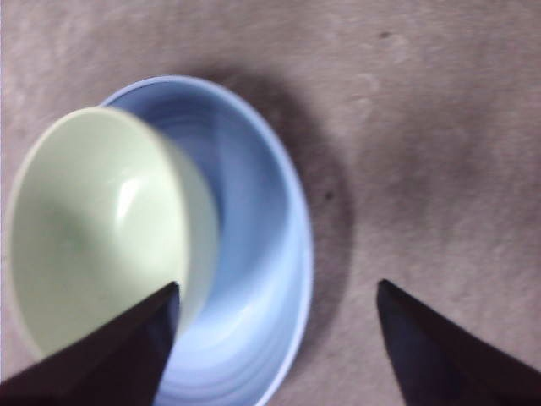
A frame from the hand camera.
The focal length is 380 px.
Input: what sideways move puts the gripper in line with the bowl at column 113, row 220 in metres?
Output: 0.109 m to the left
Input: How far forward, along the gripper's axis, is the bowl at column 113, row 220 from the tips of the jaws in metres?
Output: 0.127 m
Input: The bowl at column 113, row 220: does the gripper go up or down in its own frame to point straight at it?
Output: down
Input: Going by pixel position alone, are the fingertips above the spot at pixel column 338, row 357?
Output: yes
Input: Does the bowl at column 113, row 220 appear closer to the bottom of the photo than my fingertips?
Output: no
